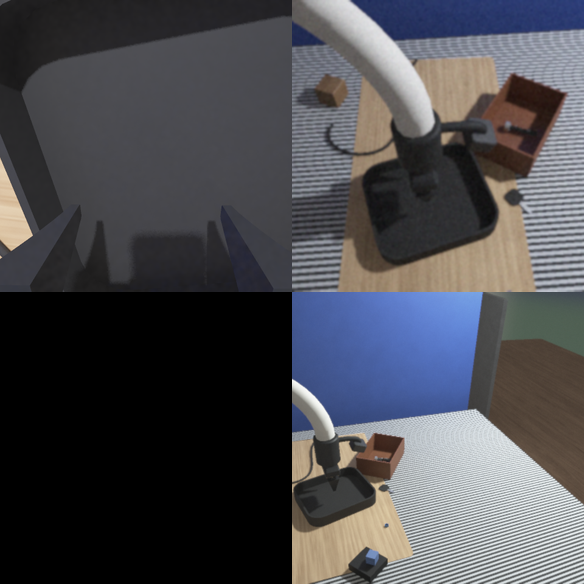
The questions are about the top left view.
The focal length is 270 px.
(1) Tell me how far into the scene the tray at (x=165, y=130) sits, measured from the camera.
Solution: From the lens, the tray at (x=165, y=130) is about 145 millimetres away.
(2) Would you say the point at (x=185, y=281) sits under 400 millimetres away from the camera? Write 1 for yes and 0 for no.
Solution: 1
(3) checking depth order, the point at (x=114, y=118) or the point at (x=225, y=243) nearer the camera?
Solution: In the comparison between the point at (x=114, y=118) and the point at (x=225, y=243), the closer to the camera is the point at (x=114, y=118).
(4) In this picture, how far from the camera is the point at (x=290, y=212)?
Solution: Seen from the camera, the point at (x=290, y=212) lies at a depth of 160 millimetres.
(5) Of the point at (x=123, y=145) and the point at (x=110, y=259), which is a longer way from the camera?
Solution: Looking at the point at (x=123, y=145) and the point at (x=110, y=259), the one further back is the point at (x=110, y=259).
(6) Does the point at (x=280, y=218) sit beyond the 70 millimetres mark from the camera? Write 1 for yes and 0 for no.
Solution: 1
